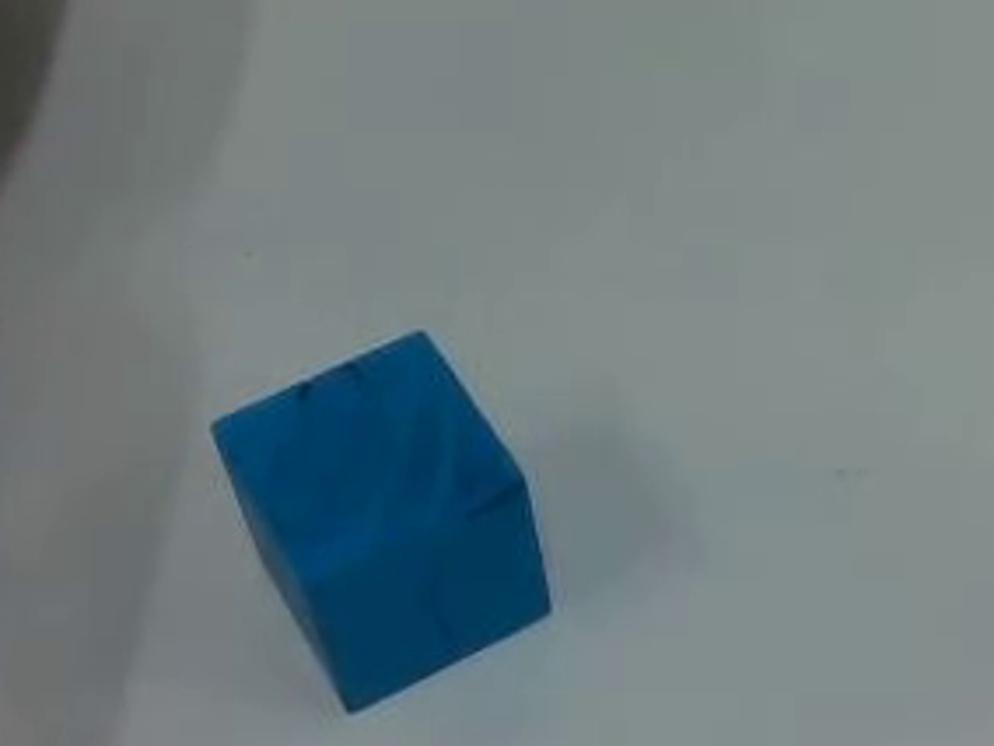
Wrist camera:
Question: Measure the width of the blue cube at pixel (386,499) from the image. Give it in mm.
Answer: 53 millimetres

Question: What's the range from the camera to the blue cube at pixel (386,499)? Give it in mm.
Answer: 427 millimetres

